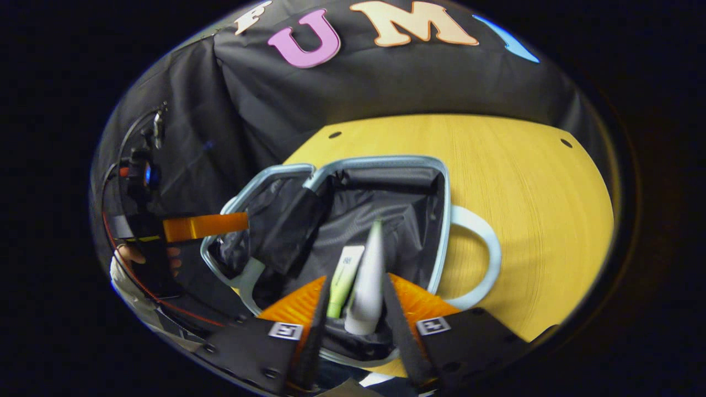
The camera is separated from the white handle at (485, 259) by 187 mm.
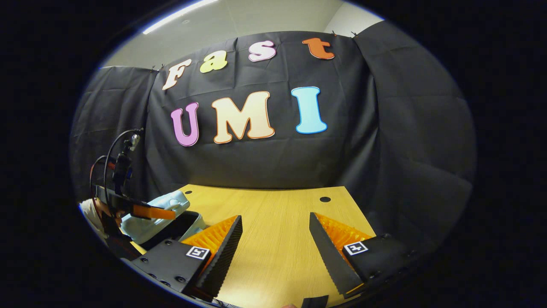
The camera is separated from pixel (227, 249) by 86 mm.
